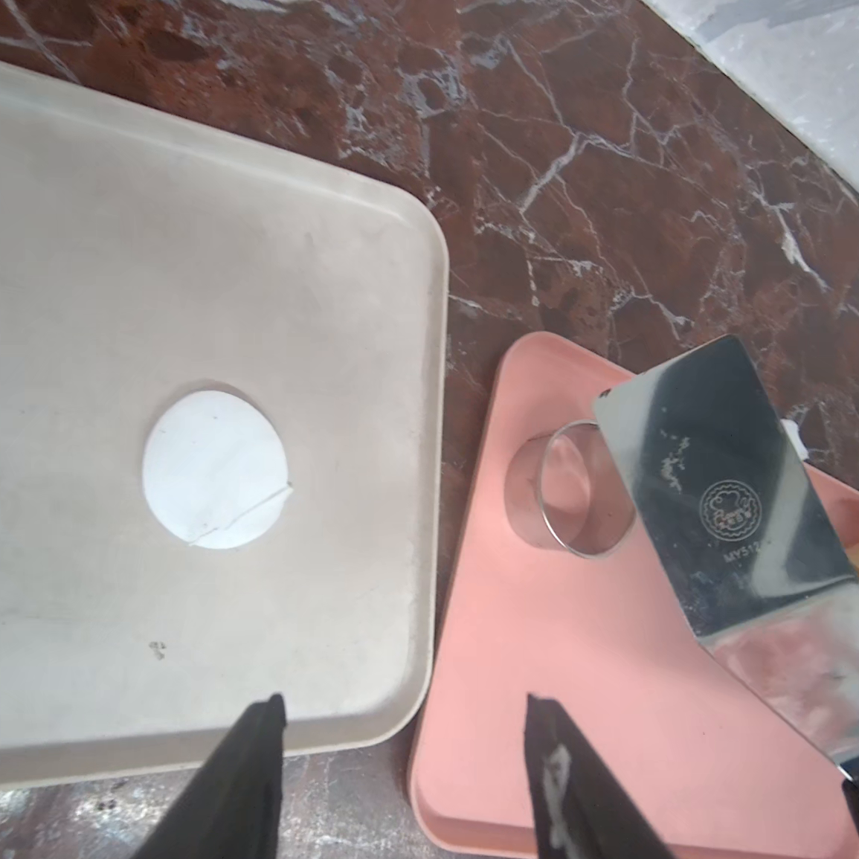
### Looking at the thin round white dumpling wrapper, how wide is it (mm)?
67 mm

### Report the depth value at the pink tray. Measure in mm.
299 mm

